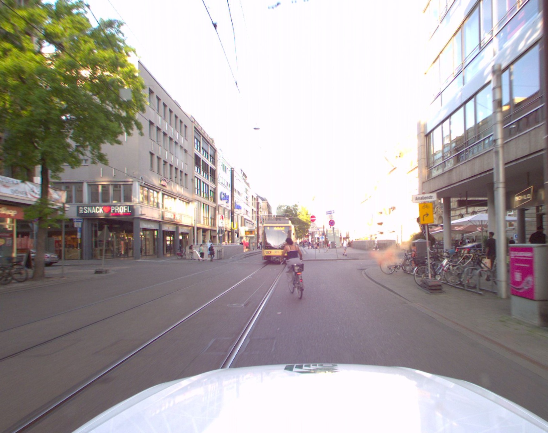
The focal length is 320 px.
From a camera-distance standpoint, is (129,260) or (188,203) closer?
(129,260)

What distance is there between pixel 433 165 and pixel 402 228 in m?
57.9

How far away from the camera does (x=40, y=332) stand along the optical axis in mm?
6193

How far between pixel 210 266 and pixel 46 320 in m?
16.2

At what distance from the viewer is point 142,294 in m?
10.5

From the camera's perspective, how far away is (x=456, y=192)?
15800 millimetres

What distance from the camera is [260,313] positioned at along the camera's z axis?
723 cm

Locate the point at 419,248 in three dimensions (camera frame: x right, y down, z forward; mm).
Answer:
(7294, 1590, 15362)

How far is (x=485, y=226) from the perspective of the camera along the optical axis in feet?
116

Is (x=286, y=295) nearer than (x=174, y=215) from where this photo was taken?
Yes

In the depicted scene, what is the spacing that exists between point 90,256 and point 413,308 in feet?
106

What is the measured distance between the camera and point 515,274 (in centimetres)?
577

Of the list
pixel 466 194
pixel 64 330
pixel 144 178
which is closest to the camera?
pixel 64 330

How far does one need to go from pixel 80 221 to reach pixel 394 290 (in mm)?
28489

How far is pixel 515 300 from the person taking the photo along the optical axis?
575 cm

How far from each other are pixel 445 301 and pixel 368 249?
38.5 meters

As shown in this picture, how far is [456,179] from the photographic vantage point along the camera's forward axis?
13643 mm

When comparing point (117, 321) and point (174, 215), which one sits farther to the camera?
point (174, 215)

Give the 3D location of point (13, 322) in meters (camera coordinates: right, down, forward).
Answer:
(-5.27, 2.17, 7.10)

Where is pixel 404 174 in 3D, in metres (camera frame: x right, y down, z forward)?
(29.75, -9.17, 71.53)

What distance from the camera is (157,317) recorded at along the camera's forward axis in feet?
23.1

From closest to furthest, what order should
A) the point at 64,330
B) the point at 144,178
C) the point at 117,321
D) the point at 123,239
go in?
the point at 64,330 < the point at 117,321 < the point at 144,178 < the point at 123,239

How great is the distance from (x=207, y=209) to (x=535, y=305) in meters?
53.1
